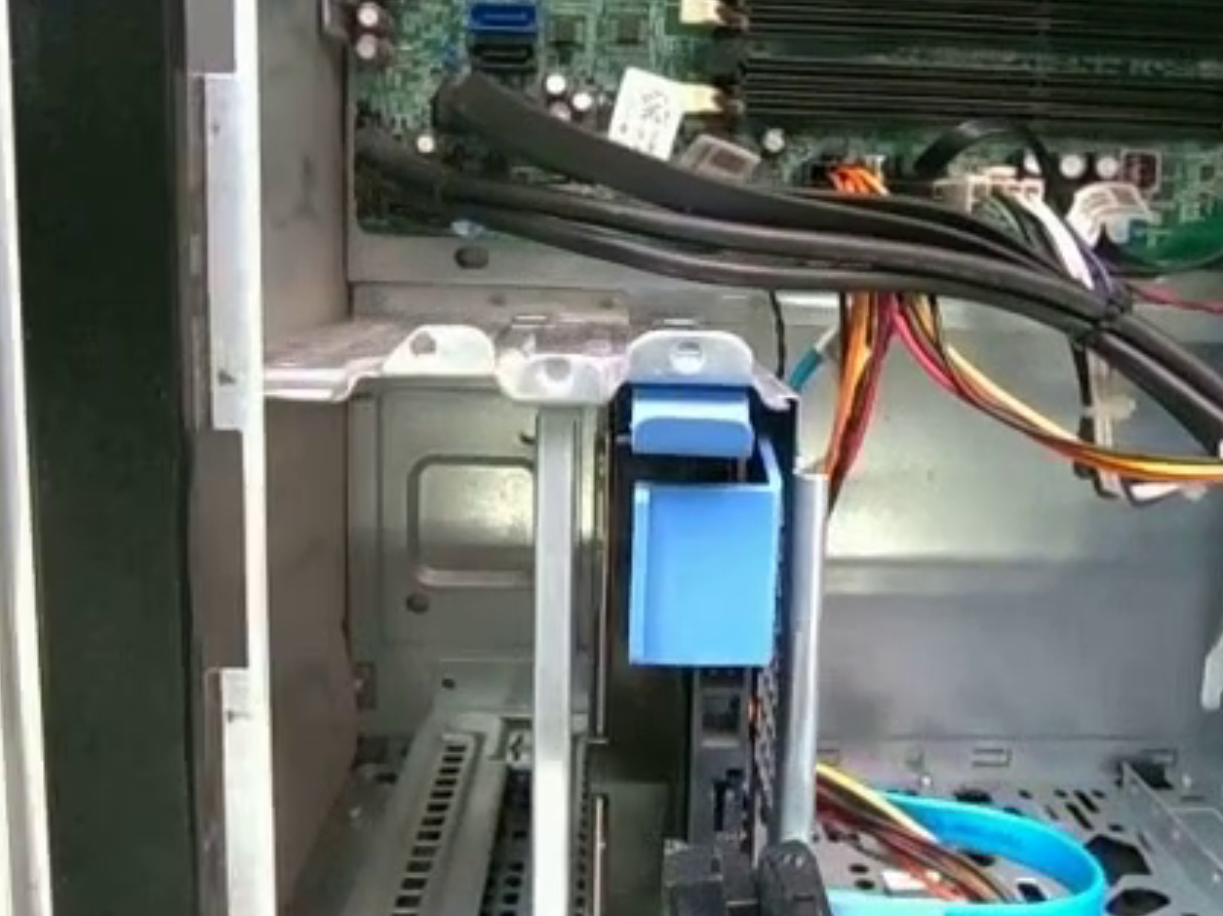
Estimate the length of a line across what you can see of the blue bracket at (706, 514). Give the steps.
Physical size ≈ 4.0 cm
Endpoints: (706, 390), (706, 665)
Size in the image = 665 - 390 = 275 px
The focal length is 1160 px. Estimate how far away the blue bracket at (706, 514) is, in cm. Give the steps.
Distance = focal length * physical size / size in the image = 1160 * 4.0 / 275 = 16.9 cm
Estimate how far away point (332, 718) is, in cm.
28.0
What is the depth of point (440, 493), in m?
0.32
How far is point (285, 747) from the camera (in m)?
0.24
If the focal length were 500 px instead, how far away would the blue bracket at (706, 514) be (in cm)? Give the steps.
Distance = focal length * physical size / size in the image = 500 * 4.0 / 275 = 7.3 cm
